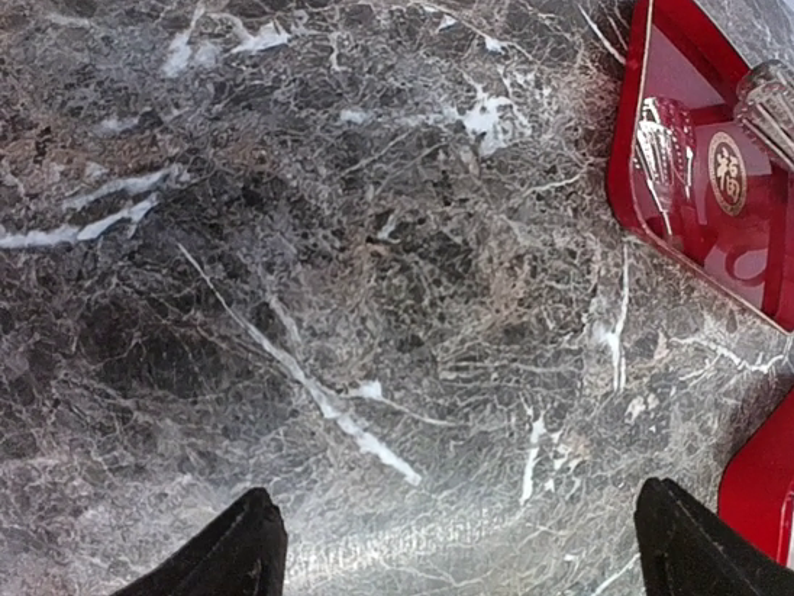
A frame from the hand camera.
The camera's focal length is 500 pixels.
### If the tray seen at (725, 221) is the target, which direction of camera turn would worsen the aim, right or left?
left

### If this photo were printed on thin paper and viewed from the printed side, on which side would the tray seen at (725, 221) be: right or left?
right

